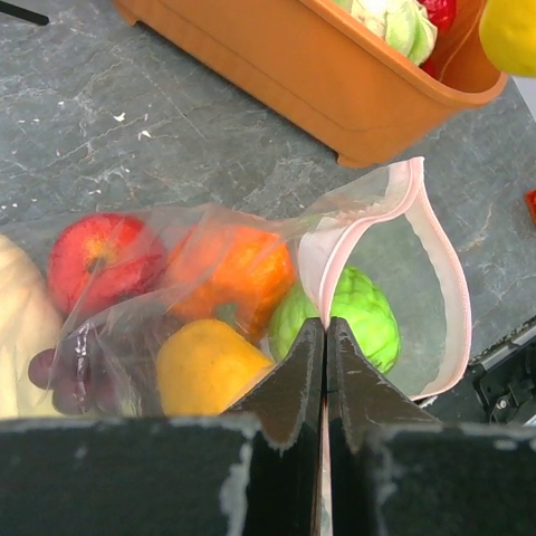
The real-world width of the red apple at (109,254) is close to 80mm.
